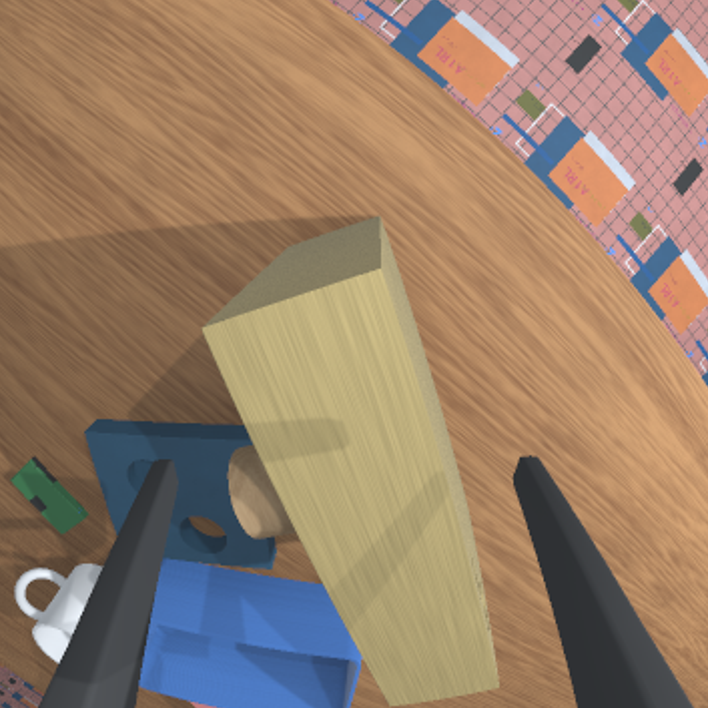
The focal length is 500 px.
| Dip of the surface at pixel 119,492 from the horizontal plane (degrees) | 1 |
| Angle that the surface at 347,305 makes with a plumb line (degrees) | 90 |
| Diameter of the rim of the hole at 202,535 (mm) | 37 |
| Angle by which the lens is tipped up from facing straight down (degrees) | 21 |
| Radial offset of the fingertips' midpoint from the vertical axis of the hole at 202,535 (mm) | 212 |
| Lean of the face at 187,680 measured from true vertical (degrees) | 0 |
